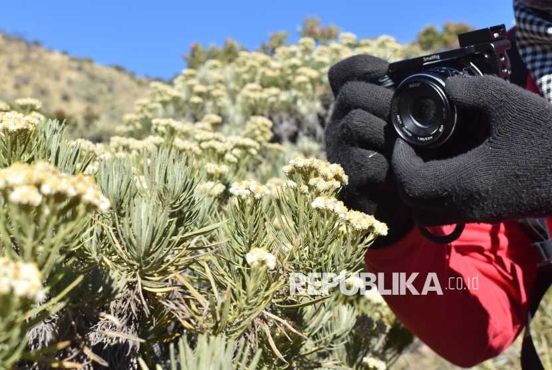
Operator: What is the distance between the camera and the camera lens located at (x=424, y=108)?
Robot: About 0.399 meters from the camera.
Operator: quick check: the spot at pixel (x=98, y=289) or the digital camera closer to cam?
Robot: That would be the spot at pixel (x=98, y=289).
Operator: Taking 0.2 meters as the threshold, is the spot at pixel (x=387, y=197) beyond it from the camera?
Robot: Yes
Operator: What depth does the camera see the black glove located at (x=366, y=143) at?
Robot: Its depth is about 0.410 meters.
